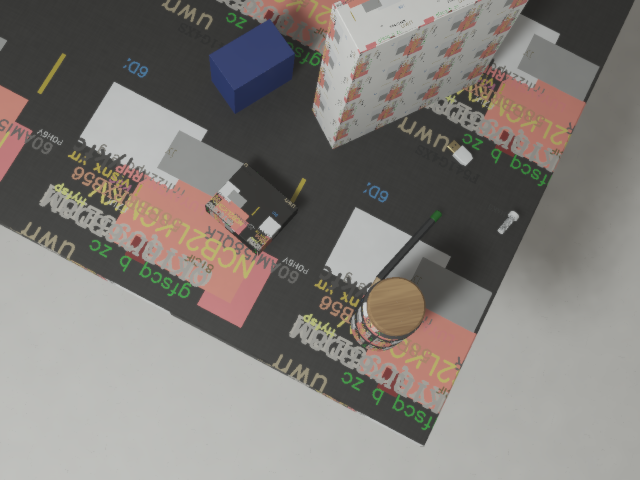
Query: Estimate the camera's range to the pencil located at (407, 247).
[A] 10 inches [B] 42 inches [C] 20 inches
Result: B
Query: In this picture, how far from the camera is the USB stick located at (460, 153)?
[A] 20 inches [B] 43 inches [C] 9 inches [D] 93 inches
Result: B
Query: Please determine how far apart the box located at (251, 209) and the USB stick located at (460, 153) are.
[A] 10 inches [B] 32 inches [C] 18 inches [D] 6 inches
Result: A
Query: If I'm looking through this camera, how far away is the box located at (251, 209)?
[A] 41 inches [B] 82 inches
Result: A
